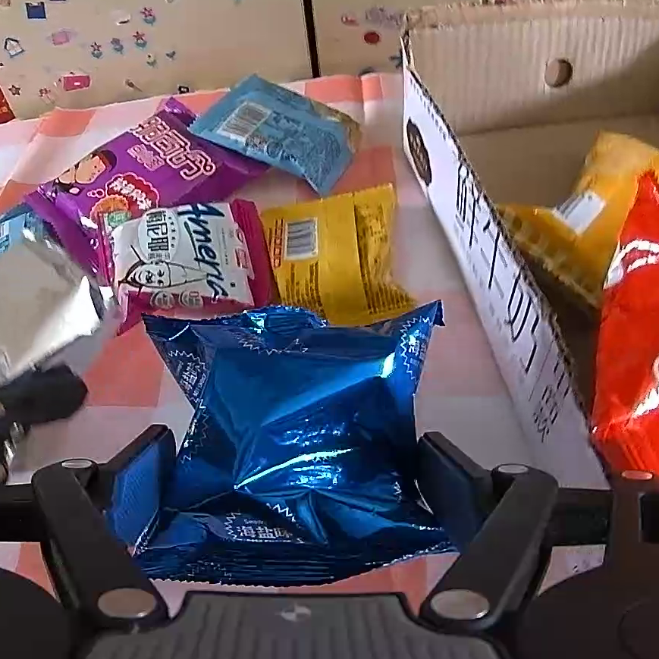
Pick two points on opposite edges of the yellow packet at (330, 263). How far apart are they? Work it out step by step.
Real span ≈ 5.3 cm
Edges: (275, 276), (390, 251)
Span in pixels = √((390 − 275)² + (276 − 251)²) = 118 px
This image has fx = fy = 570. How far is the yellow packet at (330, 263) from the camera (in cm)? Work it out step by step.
Distance = focal length × real span ÷ span in pixels = 570 × 5.3 ÷ 118 = 25.6 cm
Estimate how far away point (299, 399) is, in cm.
12.0
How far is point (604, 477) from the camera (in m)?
0.13
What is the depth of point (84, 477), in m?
0.09
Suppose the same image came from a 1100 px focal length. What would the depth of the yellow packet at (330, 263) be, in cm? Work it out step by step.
Distance = focal length × real span ÷ span in pixels = 1100 × 5.3 ÷ 118 = 49.4 cm
